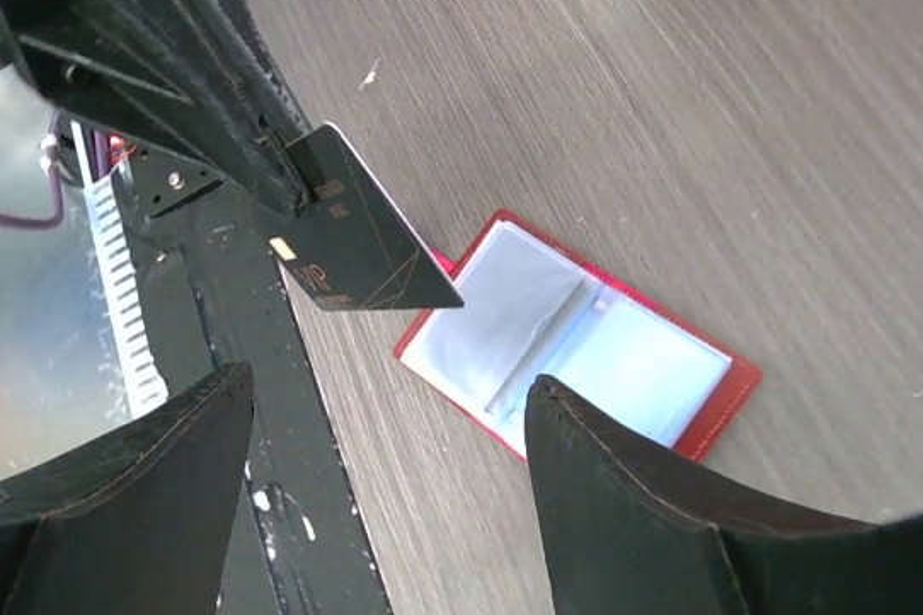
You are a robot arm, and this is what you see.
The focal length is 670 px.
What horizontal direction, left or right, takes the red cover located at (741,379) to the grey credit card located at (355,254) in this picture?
left
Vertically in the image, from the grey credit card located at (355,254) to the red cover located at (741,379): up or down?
down
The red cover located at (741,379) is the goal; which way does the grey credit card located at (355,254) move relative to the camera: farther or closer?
farther
